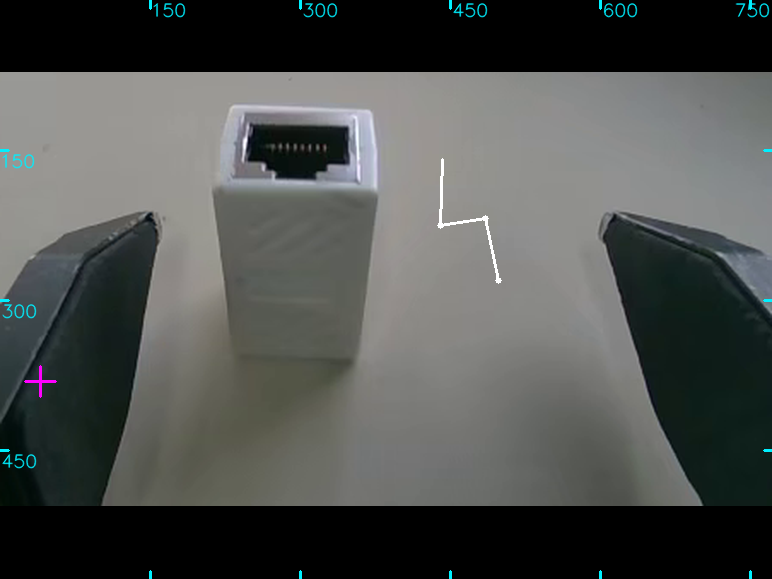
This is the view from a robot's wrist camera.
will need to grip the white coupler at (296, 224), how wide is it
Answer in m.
About 0.021 meters, judging by the image.
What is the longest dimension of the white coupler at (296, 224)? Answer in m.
0.039 meters, roughly.
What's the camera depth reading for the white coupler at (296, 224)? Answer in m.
Roughly 0.089 meters from the viewpoint.
